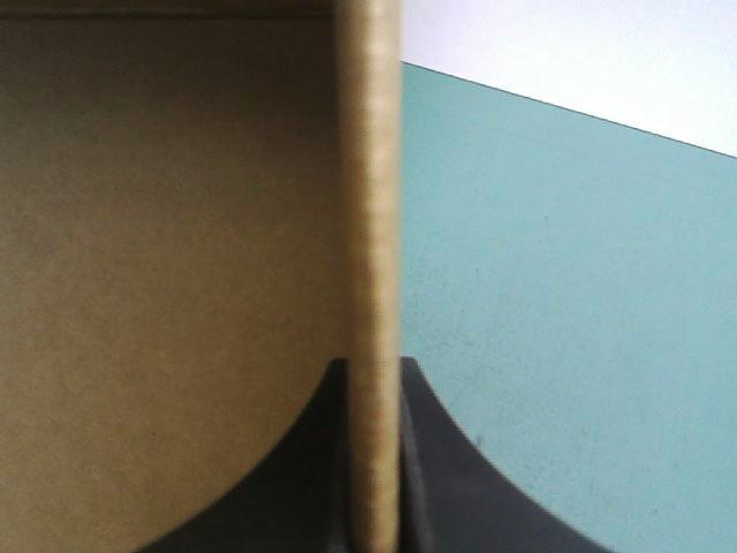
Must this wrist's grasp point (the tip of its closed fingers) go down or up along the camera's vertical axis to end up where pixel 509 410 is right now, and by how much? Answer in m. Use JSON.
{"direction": "down", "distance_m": 0.095}

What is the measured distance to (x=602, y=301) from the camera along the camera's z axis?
0.499 metres

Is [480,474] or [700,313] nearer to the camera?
[480,474]

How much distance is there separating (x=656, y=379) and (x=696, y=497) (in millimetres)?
89

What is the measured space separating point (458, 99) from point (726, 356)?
0.343 metres

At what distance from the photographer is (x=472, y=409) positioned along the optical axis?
0.451 m

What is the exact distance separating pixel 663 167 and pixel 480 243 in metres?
0.210

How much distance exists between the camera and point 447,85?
2.011ft

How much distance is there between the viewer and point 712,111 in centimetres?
57.7

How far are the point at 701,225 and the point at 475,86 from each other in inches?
10.26

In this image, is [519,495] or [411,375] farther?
[411,375]

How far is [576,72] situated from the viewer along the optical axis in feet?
1.941

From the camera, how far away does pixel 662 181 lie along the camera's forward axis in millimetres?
561

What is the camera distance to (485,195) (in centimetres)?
54.7

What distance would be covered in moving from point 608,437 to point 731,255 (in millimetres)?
217

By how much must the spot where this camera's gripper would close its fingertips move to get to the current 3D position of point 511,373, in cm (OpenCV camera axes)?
(11.7, 6.9, 34.4)

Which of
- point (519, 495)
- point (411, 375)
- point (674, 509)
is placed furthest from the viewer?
point (674, 509)

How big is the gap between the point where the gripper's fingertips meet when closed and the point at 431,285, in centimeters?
38.2

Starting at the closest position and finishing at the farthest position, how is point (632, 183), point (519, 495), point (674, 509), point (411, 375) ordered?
point (519, 495), point (411, 375), point (674, 509), point (632, 183)

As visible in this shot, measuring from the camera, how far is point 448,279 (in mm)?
504

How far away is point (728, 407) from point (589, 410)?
4.45 inches

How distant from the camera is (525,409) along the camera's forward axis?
0.453 m

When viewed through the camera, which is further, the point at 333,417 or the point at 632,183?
the point at 632,183

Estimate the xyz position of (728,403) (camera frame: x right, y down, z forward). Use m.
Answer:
(0.289, 0.123, 0.459)

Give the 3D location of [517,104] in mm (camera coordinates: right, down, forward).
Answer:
(159, -153, 603)

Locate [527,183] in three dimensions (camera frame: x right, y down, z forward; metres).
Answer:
(0.157, -0.064, 0.555)

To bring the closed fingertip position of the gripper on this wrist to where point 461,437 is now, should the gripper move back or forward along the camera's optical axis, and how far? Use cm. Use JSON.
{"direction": "back", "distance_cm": 3.6}
